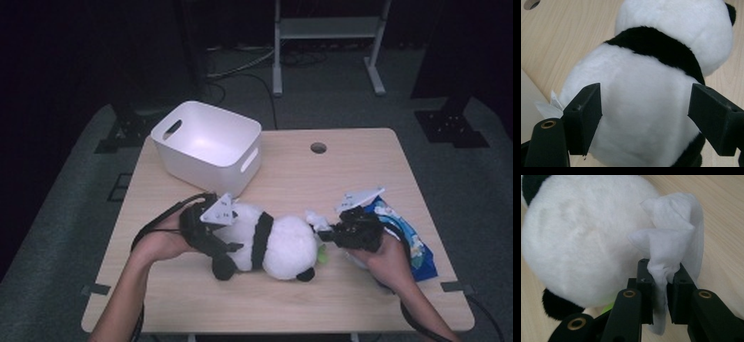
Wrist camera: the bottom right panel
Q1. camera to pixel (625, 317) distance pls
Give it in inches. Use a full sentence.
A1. The z-distance from the camera to pixel (625, 317) is 2.2 in.

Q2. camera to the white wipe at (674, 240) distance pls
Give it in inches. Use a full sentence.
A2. The z-distance from the camera to the white wipe at (674, 240) is 3.1 in.

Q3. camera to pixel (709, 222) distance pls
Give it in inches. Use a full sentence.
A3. The z-distance from the camera to pixel (709, 222) is 8.4 in.

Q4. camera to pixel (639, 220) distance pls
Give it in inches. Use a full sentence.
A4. The z-distance from the camera to pixel (639, 220) is 3.6 in.

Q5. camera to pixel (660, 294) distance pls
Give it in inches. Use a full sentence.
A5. The z-distance from the camera to pixel (660, 294) is 3.3 in.

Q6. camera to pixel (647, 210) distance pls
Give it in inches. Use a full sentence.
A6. The z-distance from the camera to pixel (647, 210) is 3.5 in.

